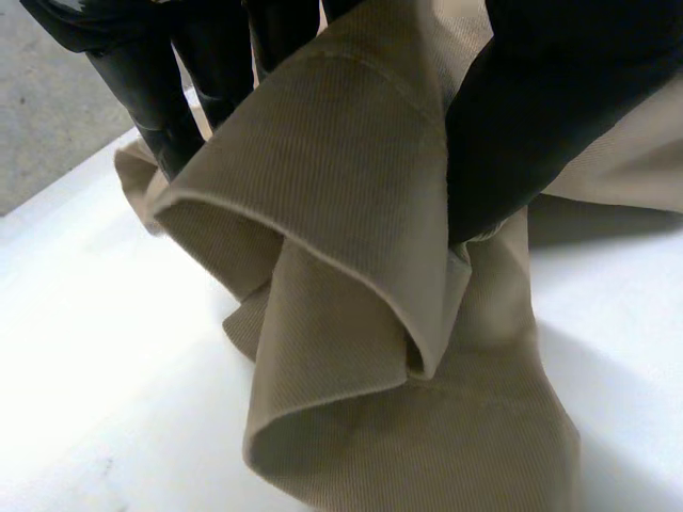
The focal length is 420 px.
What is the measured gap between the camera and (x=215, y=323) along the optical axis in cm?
20.3

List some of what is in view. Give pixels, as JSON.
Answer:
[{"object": "tan cloth", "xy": [352, 277]}]

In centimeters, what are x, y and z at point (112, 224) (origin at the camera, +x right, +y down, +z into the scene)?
(-19.1, -2.9, 34.7)

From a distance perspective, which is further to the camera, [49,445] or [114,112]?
[114,112]

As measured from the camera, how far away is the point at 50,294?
0.979 feet

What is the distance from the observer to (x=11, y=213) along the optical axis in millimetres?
571

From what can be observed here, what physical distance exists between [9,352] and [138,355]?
11.5 centimetres

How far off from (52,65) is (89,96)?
2.03 inches

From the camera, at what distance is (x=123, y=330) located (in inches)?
9.09

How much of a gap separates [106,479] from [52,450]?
4.4 centimetres

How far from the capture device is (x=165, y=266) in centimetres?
26.2

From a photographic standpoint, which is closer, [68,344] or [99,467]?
[99,467]

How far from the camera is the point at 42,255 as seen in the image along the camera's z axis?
0.368 meters

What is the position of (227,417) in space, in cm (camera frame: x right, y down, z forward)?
(-4.4, 6.1, 16.0)

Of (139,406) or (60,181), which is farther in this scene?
(60,181)

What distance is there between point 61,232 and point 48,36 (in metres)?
0.323

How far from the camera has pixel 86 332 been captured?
0.799 ft

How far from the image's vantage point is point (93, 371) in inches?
8.47
